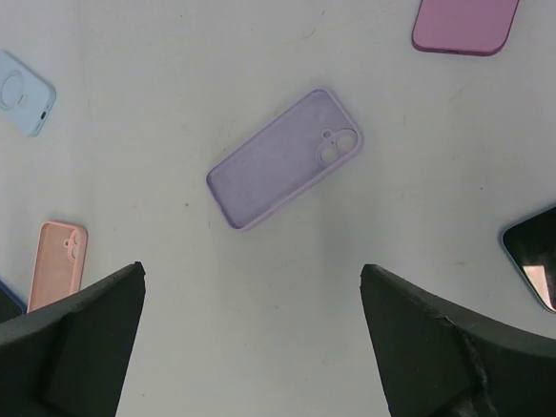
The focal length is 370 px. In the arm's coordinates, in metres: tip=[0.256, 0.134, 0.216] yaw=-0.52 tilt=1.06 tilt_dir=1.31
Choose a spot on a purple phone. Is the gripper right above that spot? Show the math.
Purple phone: at (465, 24)
Where the gripper would land: (352, 273)
Offset right in the picture ~ 0.102 m
Offset up in the picture ~ 0.202 m
Picture right, in the arm's axes = (cos(yaw), sin(yaw)) = (cos(-0.52), sin(-0.52)) = (0.868, -0.497)
Picture up, in the arm's axes = (-sin(yaw), cos(yaw)) = (0.497, 0.868)
Move = offset right * picture right + offset up * picture up = 0.102 * (0.868, -0.497) + 0.202 * (0.497, 0.868) = (0.189, 0.125) m
New position = tip + move = (0.256, 0.134) + (0.189, 0.125) = (0.445, 0.259) m
Length of the move = sqrt(0.189**2 + 0.125**2) = 0.227 m
Lined up (within 0.02 m)? 0.227 >= 0.02, so no
